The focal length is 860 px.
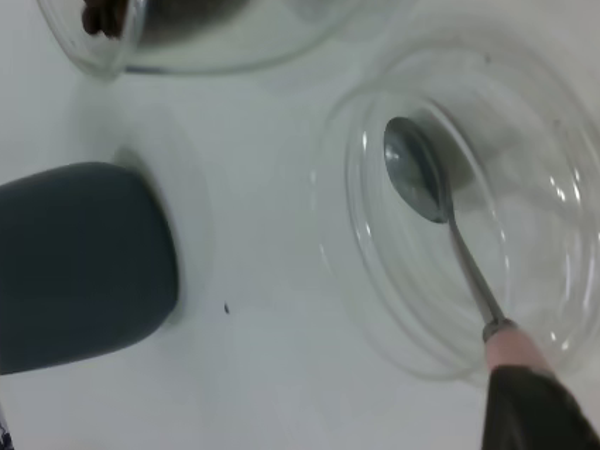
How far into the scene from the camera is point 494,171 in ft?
0.699

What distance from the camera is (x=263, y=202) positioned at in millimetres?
318

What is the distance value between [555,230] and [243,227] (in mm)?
156

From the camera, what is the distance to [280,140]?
29.6 cm

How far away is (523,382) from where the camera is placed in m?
0.120

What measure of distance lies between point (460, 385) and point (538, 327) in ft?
0.133

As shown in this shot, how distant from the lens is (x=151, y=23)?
0.621 ft

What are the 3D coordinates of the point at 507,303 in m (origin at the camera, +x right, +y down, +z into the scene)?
(0.052, 0.020, 0.222)

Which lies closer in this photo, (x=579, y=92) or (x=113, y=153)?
(x=579, y=92)

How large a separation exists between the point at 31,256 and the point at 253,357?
10.4cm

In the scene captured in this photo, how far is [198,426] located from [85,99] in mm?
183

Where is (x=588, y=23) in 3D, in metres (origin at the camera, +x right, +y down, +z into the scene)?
(0.059, -0.042, 0.182)

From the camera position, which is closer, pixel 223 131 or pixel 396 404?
pixel 396 404

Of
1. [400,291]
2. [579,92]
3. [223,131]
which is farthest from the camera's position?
[223,131]

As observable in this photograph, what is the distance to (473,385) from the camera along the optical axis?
0.797ft

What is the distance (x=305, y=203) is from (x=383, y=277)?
0.142 feet

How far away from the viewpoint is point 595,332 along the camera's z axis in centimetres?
20.2

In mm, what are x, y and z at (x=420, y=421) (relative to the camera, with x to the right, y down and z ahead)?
(36, 60, 270)

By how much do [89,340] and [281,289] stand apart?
113 millimetres

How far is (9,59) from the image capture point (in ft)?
1.872

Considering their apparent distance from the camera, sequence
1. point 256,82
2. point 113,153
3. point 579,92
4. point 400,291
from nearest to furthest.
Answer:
point 579,92
point 400,291
point 256,82
point 113,153

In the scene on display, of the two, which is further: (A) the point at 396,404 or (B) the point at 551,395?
(A) the point at 396,404

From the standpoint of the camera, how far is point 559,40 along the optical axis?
18.9cm
